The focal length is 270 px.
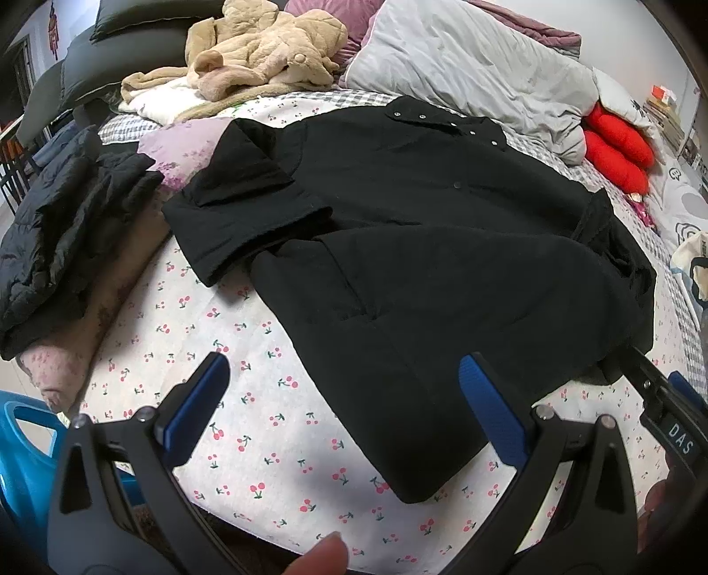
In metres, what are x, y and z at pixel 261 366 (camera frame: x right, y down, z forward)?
(-0.065, 0.068, 0.199)

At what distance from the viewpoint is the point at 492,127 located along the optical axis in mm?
385

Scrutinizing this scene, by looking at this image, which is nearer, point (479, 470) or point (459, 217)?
point (479, 470)

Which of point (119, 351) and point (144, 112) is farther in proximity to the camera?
point (144, 112)

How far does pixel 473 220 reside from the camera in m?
0.28

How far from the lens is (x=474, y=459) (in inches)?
6.29

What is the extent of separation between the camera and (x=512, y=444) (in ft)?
0.20

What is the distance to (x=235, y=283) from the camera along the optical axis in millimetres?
238

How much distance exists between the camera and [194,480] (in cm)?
14.0

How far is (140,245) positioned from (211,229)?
9.2 cm

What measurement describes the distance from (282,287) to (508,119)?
0.72 meters

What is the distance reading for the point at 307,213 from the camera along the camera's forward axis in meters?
0.25

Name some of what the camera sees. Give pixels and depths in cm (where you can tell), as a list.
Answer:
- large black coat (421, 248)
- cherry-print sheet (248, 398): 18.5 cm

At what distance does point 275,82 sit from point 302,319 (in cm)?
63.8

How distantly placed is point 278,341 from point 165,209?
7.56 inches

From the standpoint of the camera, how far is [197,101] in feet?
1.60

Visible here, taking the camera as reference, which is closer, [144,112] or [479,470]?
[479,470]

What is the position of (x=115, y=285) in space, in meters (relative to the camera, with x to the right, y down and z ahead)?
(-0.230, 0.005, 0.202)
